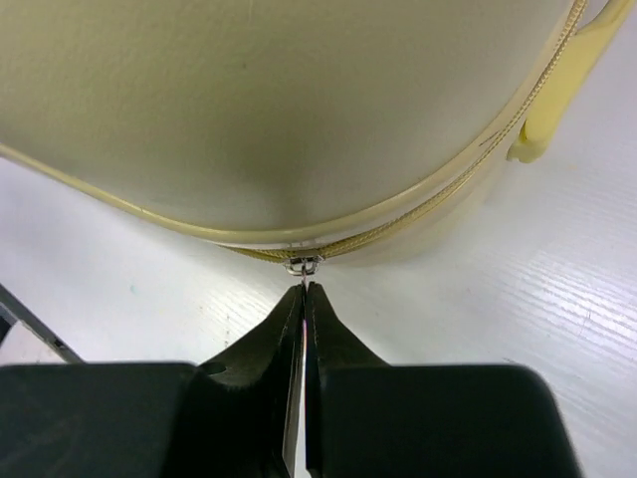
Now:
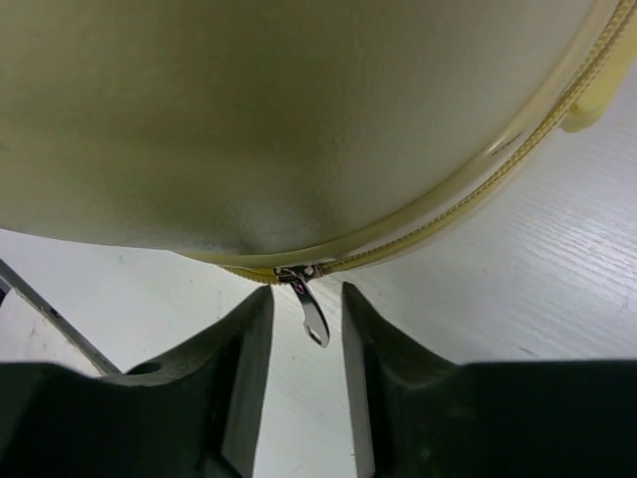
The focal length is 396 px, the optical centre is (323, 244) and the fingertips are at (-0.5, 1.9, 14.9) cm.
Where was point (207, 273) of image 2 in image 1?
[215, 299]
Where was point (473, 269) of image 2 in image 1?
[458, 288]
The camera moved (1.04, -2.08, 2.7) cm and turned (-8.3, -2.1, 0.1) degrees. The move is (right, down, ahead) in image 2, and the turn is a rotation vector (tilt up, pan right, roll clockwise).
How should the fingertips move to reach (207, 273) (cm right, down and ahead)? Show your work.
In image 1: (215, 299)
Lens distortion: small
Corrected for the turn = (215, 299) rotated by (8.3, 2.1, -0.1) degrees = (231, 241)
Disparity in y = 241 - 273 = -32 px
Pixels from centre = 241 - 244 = -3 px
Depth = (focal length * move down - pixels from centre * move ahead) / disparity = (396 * (-2.08) - (-3) * 2.7) / (-32) = (-823.68 - (-8.1)) / (-32) = -815.58 / (-32) = 25.5 cm
Right of the camera = (x - centre x) * depth / focal length = (207 - 323) * 25.5 / 396 = -7.5 cm
Down from the camera = (y - centre y) * depth / focal length = (273 - 244) * 25.5 / 396 = 1.9 cm
From the fingertips = (right, down, depth) - fingertips = (-7.5, 1.9, 25.5) - (-0.5, 1.9, 14.9) = (-7.0, 0.0, 10.6) cm
Between the fingers? no
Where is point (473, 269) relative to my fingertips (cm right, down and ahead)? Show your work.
In image 1: (458, 288)
Lens distortion: small
Corrected for the turn = (458, 288) rotated by (8.3, 2.1, -0.1) degrees = (474, 230)
Disparity in y = 230 - 269 = -39 px
Pixels from centre = 230 - 244 = -14 px
Depth = (focal length * move down - pixels from centre * move ahead) / disparity = (396 * (-2.08) - (-14) * 2.7) / (-39) = (-823.68 - (-37.8)) / (-39) = -785.88 / (-39) = 20.2 cm
Right of the camera = (x - centre x) * depth / focal length = (473 - 323) * 20.2 / 396 = 7.7 cm
Down from the camera = (y - centre y) * depth / focal length = (269 - 244) * 20.2 / 396 = 1.3 cm
From the fingertips = (right, down, depth) - fingertips = (7.7, 1.3, 20.2) - (-0.5, 1.9, 14.9) = (8.2, -0.6, 5.3) cm
Between the fingers? no
